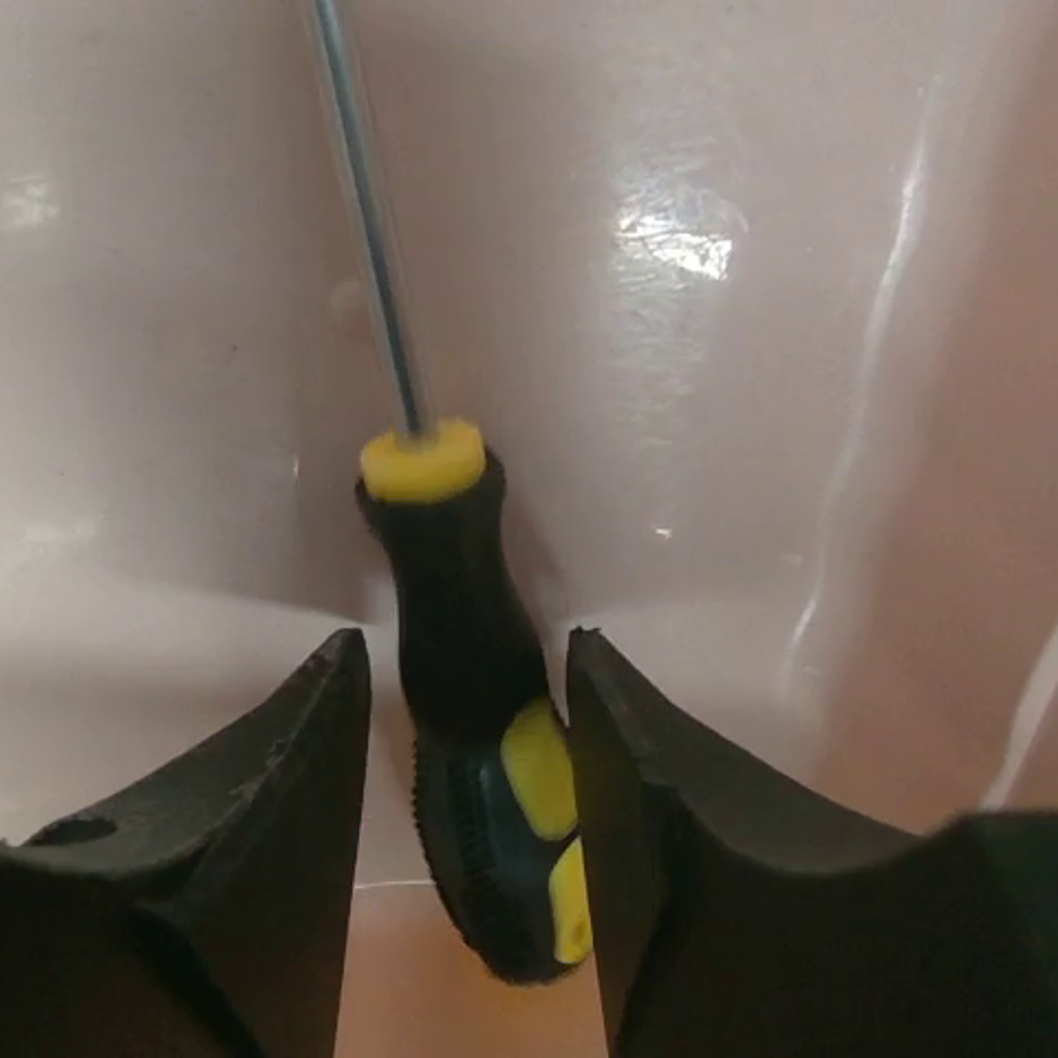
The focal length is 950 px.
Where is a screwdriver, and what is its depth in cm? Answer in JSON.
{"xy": [494, 787], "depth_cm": 15.0}
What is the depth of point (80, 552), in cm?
15.2
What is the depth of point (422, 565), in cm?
13.8
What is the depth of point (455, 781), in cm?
15.1
